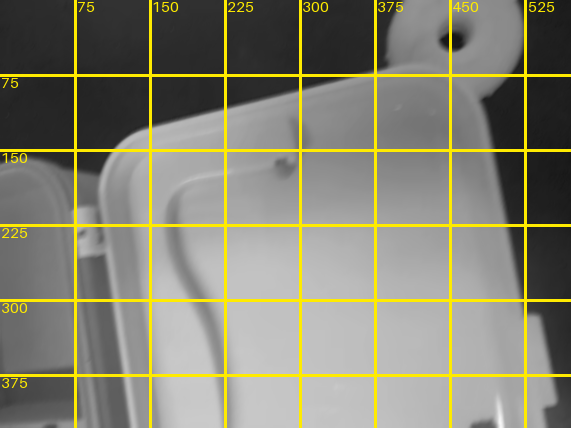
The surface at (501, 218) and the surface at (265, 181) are 0.095 m apart.
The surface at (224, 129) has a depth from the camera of 0.178 m.
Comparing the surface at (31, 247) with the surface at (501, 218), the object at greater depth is the surface at (31, 247).
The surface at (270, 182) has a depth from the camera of 0.182 m.
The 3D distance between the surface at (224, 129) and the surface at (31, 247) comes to 0.120 m.
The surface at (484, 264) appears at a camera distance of 0.170 m.
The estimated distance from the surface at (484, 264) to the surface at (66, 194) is 0.176 m.
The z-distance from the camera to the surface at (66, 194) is 0.169 m.
